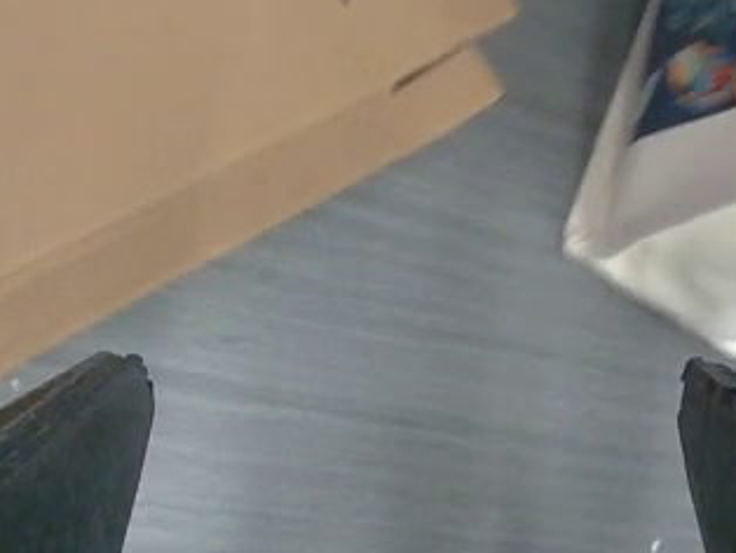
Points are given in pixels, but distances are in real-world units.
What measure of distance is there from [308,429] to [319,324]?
0.141 feet

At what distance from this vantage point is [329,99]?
37.8 centimetres

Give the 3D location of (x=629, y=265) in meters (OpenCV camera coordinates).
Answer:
(0.126, -0.005, 0.435)

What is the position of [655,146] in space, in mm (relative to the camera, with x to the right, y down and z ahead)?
(130, -59, 408)

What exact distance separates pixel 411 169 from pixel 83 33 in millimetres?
143

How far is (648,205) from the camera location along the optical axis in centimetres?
40.2

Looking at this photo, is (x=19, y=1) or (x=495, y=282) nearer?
(x=19, y=1)

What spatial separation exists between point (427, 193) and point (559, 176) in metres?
0.074

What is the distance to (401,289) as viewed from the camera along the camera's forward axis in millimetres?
399

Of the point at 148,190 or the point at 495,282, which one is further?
the point at 495,282

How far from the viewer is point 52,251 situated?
33.0cm

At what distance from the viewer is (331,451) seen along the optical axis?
0.382 metres

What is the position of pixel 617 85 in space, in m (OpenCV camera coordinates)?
(0.126, -0.096, 0.456)

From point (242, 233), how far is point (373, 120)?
7.5cm

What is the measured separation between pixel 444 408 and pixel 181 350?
0.119m

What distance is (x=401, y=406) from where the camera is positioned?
397mm

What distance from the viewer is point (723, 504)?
12.4cm

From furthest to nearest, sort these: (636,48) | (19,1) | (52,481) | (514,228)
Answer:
(636,48) → (514,228) → (19,1) → (52,481)

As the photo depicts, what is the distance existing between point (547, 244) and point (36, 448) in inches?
13.75

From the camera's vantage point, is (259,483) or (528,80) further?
(528,80)

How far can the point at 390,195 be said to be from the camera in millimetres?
398

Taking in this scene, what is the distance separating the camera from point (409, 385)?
0.399 m

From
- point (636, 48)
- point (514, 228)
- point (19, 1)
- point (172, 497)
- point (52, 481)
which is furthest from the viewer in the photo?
point (636, 48)
